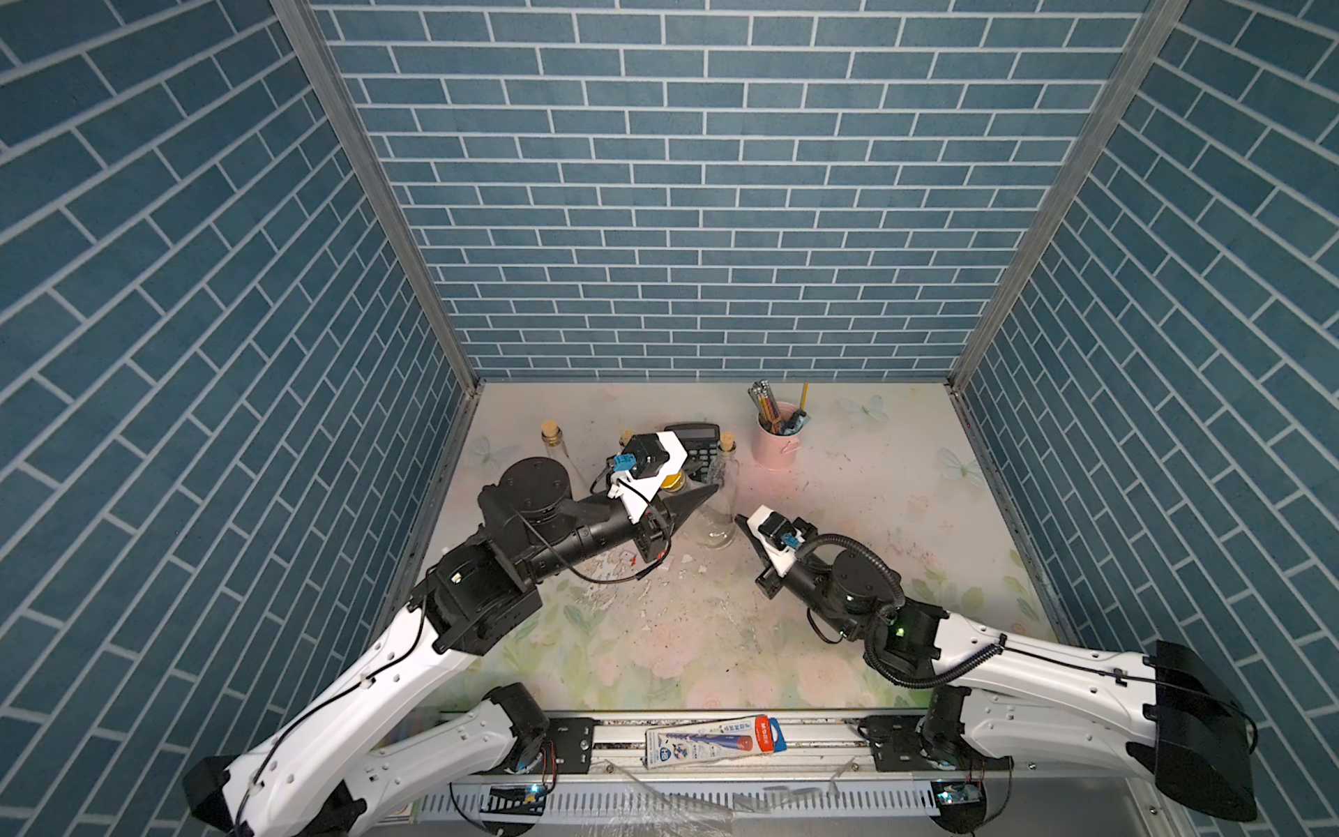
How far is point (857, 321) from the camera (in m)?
1.141
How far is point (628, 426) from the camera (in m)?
1.146
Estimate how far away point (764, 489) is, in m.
1.049
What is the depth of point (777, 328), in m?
1.155
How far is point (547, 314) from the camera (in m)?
1.116
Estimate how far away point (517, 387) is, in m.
1.226
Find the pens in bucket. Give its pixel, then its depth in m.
(760, 392), 0.972 m
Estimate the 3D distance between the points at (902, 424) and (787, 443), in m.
0.335
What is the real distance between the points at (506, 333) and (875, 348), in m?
0.855
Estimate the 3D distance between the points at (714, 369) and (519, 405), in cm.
46.8
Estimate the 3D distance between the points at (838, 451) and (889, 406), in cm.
20.3
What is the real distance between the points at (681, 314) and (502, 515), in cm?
79.6
